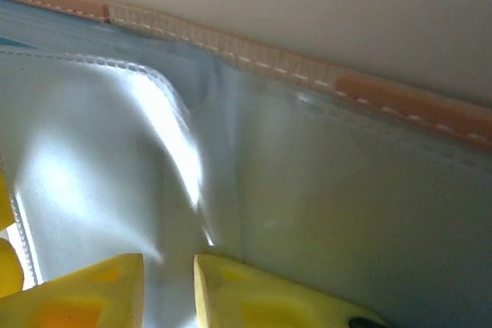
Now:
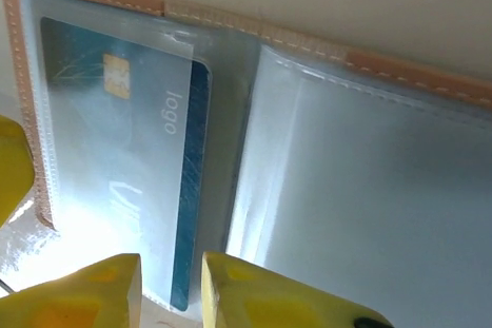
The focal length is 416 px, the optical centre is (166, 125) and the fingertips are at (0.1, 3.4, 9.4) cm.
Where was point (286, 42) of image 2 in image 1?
[254, 61]
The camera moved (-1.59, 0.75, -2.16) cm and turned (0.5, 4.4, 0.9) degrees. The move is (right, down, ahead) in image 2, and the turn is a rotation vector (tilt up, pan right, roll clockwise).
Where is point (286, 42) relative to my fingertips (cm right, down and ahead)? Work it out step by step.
In image 1: (254, 61)
Lens distortion: small
Without the rotation = (254, 61) rotated by (-0.5, -4.4, -0.9) degrees = (220, 64)
Disparity in x = 220 − 286 = -66 px
Pixels from centre = 220 − 166 = 54 px
Depth = (focal length × move right − pixels from centre × move ahead) ÷ disparity = (416 × (-1.59) − 54 × (-2.16)) ÷ (-66) = (-661.44 − (-116.64)) ÷ (-66) = -544.8 ÷ (-66) = 8.3 cm
Right of the camera = (x − centre x) × depth ÷ focal length = (286 − 166) × 8.3 ÷ 416 = 2.4 cm
Down from the camera = (y − centre y) × depth ÷ focal length = (42 − 125) × 8.3 ÷ 416 = -1.7 cm
Offset = (right, down, depth) − fingertips = (2.4, -1.7, 8.3) − (0.1, 3.4, 9.4) = (2.3, -5.1, -1.1) cm
Would closing now pinch that exact spot? no
